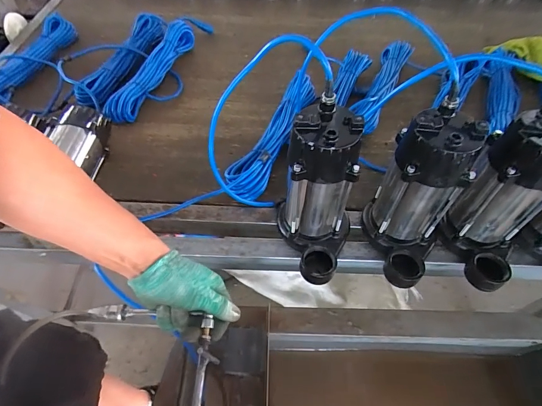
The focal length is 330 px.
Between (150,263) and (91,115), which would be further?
(91,115)

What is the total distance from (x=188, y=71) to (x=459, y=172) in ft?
2.443

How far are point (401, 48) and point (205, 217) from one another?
0.653m

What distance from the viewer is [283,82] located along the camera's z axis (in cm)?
87.6

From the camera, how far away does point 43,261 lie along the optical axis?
46.55 inches

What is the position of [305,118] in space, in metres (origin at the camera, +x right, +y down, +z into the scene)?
(0.043, -0.105, 0.412)

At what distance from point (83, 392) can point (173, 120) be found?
1.848 feet

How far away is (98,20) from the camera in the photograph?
1.104 metres

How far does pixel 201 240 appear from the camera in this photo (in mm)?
577

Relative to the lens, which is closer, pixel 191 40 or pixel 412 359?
pixel 412 359

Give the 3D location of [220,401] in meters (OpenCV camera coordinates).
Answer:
(-0.096, 0.379, 0.634)

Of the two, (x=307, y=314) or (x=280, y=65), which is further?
(x=280, y=65)

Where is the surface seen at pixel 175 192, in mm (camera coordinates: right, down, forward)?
(-185, -20, 645)

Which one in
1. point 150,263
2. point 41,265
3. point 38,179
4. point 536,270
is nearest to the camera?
point 38,179

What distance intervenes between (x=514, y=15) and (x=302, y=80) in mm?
835

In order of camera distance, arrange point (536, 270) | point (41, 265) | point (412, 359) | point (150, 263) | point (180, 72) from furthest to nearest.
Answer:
point (41, 265) > point (180, 72) > point (412, 359) > point (536, 270) > point (150, 263)

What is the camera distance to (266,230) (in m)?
0.615

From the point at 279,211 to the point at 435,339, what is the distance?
0.321 meters

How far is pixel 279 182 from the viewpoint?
662 mm

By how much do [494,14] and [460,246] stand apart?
0.985 metres

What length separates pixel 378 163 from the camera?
69.5 cm

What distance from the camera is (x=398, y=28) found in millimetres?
941

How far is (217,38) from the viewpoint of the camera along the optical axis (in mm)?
1019
